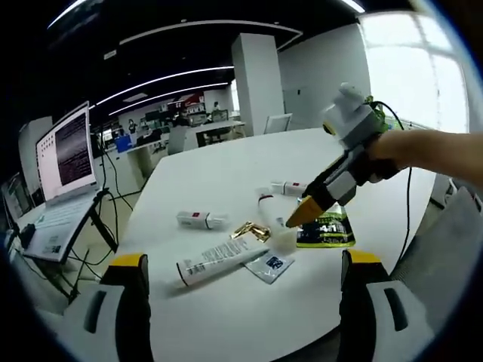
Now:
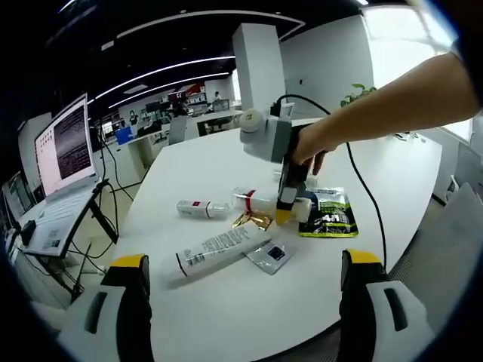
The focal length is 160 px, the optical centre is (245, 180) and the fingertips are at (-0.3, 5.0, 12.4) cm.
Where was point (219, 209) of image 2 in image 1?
[219, 220]
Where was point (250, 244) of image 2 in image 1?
[249, 254]
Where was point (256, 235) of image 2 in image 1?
[254, 246]
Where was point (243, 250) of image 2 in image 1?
[242, 260]
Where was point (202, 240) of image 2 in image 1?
[202, 250]
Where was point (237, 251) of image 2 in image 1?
[236, 261]
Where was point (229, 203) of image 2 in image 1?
[228, 214]
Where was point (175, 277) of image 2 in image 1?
[175, 286]
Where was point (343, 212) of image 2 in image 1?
[340, 222]
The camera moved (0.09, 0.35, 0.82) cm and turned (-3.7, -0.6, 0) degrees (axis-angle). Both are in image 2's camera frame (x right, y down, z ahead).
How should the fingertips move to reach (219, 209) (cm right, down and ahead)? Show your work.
Match in image 1: (219, 220)
Lens distortion: small
Corrected for the turn = (219, 220) rotated by (3.7, 0.6, 0) degrees = (221, 209)
Shift in x = 221 − 219 = 2 px, too small to triangulate
Depth by eye ≈ 32.9 cm
Right of the camera = (x − centre x) × depth / focal length = (219 − 245) × 32.9 / 160 = -5.3 cm
Down from the camera = (y − centre y) × depth / focal length = (209 − 180) × 32.9 / 160 = 6.0 cm
Offset = (right, down, depth) − fingertips = (-5.3, 6.0, 32.9) − (-0.3, 5.0, 12.4) = (-5.0, 1.0, 20.5) cm
Would the fingertips close on that exact spot? no
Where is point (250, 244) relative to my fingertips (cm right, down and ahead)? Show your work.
Match in image 1: (249, 254)
Lens distortion: small
Corrected for the turn = (249, 254) rotated by (3.7, 0.6, 0) degrees = (251, 242)
Shift in y = 242 − 244 = -2 px, too small to triangulate
Depth by eye ≈ 24.7 cm
Right of the camera ≈ 0.8 cm
Down from the camera ≈ 10.5 cm
Offset = (right, down, depth) − fingertips = (0.8, 10.5, 24.7) − (-0.3, 5.0, 12.4) = (1.1, 5.5, 12.3) cm
Would the fingertips close on that exact spot? no
